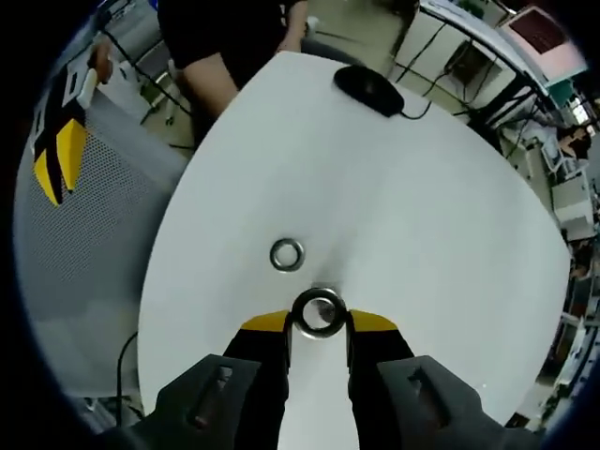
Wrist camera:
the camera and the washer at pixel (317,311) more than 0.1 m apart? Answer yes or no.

yes

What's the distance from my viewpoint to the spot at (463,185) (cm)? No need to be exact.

23 cm

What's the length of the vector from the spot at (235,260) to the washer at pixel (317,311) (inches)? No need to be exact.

4 in

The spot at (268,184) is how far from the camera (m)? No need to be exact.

0.22 m

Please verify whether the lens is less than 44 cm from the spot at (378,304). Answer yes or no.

yes

